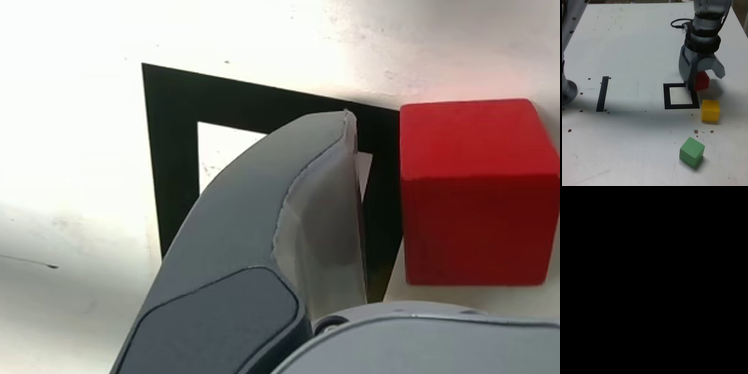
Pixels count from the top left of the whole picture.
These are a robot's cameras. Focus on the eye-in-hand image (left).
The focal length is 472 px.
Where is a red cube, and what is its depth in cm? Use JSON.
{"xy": [479, 189], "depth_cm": 11.0}
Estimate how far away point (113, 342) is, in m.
0.243
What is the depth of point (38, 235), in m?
0.203
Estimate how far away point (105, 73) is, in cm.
15.4
